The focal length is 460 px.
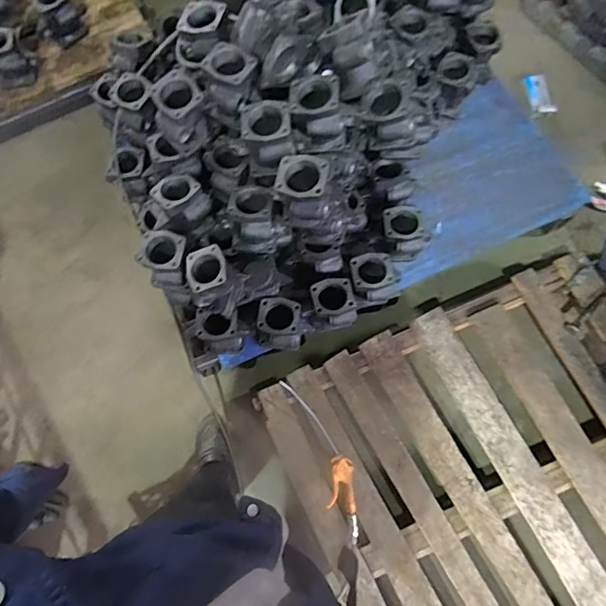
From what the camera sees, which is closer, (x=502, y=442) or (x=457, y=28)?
(x=502, y=442)

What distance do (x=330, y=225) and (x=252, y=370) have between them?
0.533 meters

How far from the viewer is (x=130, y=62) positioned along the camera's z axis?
1.236 m

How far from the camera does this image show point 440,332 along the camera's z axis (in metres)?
1.302

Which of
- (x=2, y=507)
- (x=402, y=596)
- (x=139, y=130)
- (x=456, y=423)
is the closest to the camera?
(x=2, y=507)

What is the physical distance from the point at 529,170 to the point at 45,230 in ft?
5.064

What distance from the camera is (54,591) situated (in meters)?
0.206

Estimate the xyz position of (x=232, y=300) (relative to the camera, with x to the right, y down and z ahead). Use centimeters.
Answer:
(-17.2, -0.5, 111.5)

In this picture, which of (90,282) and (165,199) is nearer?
(165,199)

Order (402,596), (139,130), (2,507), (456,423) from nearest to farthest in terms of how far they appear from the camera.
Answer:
(2,507) < (402,596) < (139,130) < (456,423)

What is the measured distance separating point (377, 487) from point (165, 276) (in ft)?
2.475

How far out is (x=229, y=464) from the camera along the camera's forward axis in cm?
124.1

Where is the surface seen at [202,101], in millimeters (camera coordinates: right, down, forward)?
(-221, -436, 1021)

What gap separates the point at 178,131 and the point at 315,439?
0.816 metres

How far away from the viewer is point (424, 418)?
121.4cm

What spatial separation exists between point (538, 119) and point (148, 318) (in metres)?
1.470

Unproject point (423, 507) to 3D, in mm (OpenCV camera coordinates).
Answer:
(303, 518, 1164)

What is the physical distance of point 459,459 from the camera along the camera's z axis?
1.187 metres

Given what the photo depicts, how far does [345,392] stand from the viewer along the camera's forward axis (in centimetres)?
126.6

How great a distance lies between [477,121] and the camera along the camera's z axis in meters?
1.488

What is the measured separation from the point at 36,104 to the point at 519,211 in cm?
160.0

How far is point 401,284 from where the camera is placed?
1.341m
